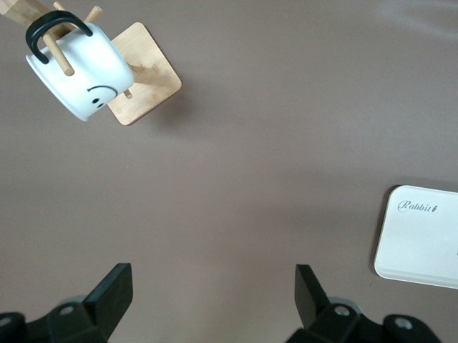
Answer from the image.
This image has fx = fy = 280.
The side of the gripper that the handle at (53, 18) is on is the left.
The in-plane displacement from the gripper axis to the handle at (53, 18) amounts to 174 mm left and 213 mm up.
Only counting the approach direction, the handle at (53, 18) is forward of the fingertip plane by 139 mm.
